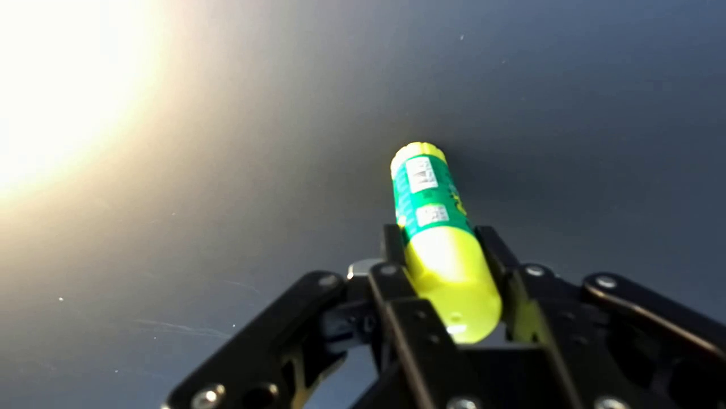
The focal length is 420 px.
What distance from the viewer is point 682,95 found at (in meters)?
0.196

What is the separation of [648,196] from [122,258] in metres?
0.330

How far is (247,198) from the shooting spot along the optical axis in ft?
0.839

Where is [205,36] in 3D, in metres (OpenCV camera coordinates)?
(-0.084, -0.089, 0.218)

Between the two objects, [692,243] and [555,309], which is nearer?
[555,309]

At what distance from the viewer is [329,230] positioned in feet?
0.842

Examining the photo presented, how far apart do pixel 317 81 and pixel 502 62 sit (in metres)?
0.093

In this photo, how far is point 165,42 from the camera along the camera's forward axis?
22.3 cm

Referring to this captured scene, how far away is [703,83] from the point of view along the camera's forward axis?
0.632 ft

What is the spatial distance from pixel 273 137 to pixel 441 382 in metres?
0.189

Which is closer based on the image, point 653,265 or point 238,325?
point 653,265

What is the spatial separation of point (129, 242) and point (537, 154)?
26.5 cm

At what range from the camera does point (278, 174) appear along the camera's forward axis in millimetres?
246

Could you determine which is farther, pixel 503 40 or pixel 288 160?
pixel 288 160

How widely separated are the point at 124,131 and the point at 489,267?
22.4 cm

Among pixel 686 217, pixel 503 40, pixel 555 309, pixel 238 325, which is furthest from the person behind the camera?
pixel 238 325

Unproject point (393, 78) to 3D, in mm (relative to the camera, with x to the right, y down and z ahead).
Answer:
(15, -66, 213)

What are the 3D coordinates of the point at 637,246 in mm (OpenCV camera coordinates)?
(151, 22, 230)

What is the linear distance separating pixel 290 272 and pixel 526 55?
0.613 feet

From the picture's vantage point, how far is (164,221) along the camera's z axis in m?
0.273

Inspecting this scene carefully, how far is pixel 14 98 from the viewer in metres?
0.253

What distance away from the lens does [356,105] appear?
0.726 ft

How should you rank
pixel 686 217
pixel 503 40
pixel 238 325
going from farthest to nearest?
1. pixel 238 325
2. pixel 686 217
3. pixel 503 40
